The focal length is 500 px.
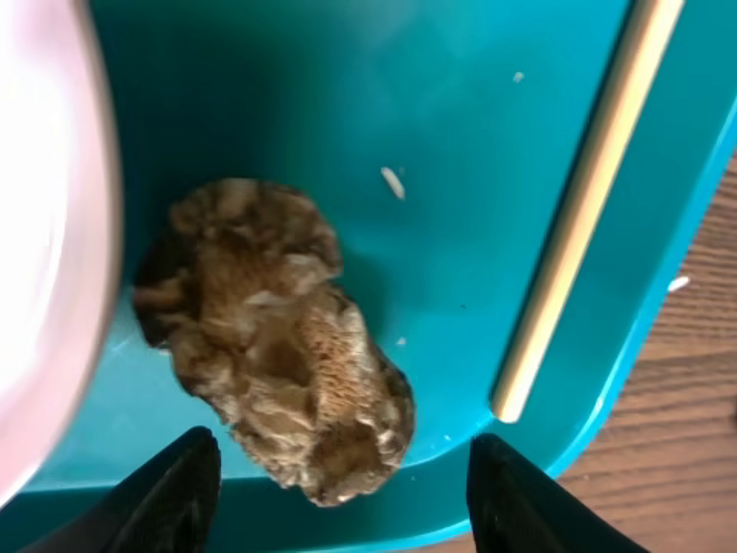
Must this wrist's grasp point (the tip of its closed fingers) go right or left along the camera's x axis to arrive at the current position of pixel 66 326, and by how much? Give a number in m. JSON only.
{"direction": "left", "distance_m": 0.049}

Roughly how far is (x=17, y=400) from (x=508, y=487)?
0.090m

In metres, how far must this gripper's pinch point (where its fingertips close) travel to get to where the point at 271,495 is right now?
0.045

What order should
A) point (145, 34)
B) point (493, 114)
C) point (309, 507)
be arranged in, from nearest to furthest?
point (145, 34) < point (493, 114) < point (309, 507)

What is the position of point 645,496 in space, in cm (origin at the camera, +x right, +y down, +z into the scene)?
(9.9, 7.9, 18.3)

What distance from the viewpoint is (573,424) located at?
12.8 centimetres

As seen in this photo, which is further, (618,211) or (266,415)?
(618,211)

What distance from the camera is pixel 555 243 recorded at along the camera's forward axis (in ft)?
0.378

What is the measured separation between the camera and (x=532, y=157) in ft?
0.346

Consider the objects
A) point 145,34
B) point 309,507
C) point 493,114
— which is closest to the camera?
point 145,34

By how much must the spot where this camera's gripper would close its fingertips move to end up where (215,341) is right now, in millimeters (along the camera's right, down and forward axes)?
(-20, -23, -14)

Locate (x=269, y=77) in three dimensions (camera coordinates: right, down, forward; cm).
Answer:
(-1.7, -3.4, 8.6)

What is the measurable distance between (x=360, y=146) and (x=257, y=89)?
0.021 metres

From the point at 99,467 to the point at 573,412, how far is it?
11.7 cm

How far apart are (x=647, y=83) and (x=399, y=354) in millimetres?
76

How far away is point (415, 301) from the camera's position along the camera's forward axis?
0.115 meters

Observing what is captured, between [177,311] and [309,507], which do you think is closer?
[177,311]

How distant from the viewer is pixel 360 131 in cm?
9.4

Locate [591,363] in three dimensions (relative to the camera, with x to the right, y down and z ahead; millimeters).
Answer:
(53, 21, 121)

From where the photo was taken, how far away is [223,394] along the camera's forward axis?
0.269ft

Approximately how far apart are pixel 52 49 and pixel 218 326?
0.049 meters

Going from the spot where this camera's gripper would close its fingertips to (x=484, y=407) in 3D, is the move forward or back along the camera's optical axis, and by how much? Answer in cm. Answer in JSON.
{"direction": "forward", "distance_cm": 4.2}

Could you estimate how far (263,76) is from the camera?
3.36 inches

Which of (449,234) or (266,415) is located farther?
(449,234)

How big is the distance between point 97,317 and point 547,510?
0.244 feet

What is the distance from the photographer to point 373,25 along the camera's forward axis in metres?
0.086

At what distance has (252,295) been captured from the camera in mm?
81
